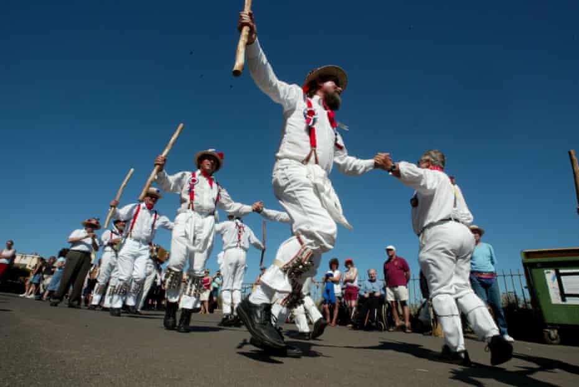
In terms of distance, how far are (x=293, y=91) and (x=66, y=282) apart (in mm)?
7527

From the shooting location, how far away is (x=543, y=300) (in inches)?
177

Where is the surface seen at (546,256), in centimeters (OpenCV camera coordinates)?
(361, 88, 459)

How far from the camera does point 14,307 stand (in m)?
5.26

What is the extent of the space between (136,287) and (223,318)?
2.42 metres

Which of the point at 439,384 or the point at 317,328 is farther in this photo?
the point at 317,328

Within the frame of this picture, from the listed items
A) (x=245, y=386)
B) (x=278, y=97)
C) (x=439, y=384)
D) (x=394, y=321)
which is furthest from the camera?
(x=394, y=321)

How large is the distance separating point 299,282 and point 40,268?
1483cm

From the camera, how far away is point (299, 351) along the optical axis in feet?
8.20

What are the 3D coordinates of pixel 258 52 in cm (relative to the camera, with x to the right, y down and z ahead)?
(-26, -115, 267)

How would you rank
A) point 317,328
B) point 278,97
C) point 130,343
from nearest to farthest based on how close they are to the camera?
point 130,343 → point 278,97 → point 317,328

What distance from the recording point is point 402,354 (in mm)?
3457

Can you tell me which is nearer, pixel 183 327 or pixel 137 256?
pixel 183 327

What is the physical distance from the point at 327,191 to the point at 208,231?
2.09 m

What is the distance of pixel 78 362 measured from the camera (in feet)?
5.40

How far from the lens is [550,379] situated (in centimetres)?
259

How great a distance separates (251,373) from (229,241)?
20.1ft

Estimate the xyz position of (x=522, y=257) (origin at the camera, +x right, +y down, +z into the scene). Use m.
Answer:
(3.45, 0.95, 4.82)

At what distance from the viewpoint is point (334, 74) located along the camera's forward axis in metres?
3.70

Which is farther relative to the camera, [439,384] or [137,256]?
[137,256]

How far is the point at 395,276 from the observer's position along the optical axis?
8359 millimetres

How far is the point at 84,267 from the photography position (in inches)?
313

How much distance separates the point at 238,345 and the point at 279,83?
7.78 ft
